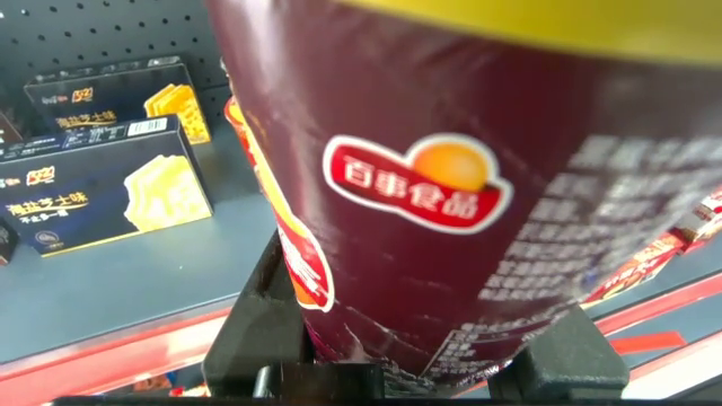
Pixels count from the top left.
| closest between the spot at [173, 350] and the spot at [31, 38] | The spot at [173, 350] |
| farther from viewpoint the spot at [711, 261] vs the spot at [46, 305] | The spot at [711, 261] |
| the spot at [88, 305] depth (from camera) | 0.310 metres |
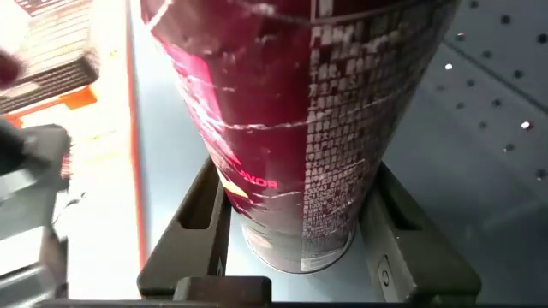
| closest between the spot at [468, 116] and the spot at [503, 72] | The spot at [503, 72] |
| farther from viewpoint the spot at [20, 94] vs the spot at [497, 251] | The spot at [20, 94] |
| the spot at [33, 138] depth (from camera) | 0.447 metres |
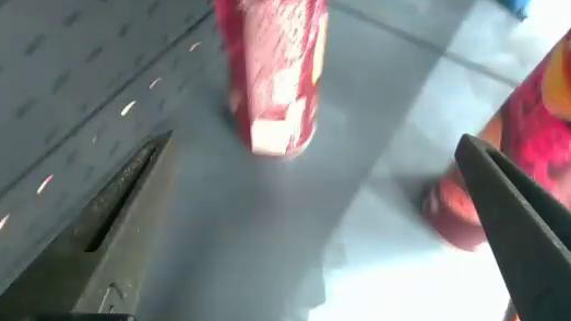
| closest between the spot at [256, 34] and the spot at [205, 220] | The spot at [256, 34] |
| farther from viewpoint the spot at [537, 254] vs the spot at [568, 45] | The spot at [568, 45] |
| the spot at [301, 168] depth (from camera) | 0.273 metres |
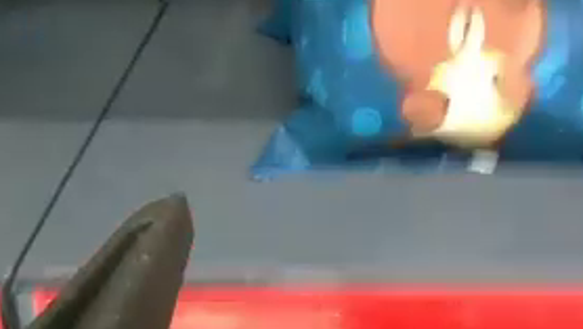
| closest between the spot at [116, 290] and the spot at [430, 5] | The spot at [116, 290] |
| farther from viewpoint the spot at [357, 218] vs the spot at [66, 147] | The spot at [66, 147] |
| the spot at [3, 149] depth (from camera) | 0.397 metres |
